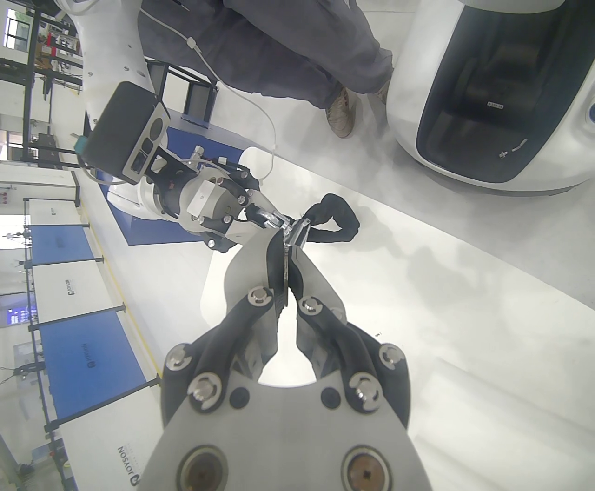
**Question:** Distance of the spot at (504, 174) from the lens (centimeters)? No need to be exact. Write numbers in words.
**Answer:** fifty-four centimetres

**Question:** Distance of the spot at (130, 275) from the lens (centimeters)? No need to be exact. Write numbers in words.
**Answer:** three hundred twenty-nine centimetres

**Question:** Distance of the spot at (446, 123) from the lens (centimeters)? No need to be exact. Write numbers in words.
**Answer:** sixty-three centimetres

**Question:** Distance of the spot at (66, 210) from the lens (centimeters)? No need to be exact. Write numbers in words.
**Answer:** four hundred eighty-three centimetres

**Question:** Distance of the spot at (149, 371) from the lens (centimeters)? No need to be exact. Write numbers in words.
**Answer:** two hundred eighty-seven centimetres

